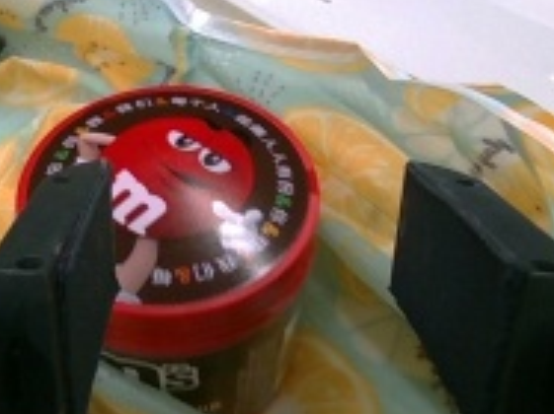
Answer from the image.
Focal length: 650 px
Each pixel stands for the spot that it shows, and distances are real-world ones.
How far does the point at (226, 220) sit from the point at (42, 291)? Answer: 0.062 m.
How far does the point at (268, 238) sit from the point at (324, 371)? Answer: 0.076 m.
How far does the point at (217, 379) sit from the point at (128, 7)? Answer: 0.135 m.
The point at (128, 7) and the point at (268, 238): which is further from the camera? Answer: The point at (128, 7).
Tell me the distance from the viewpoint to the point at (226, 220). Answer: 0.131 m.
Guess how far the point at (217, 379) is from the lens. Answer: 0.139 m.
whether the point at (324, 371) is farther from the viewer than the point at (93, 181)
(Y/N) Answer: Y.
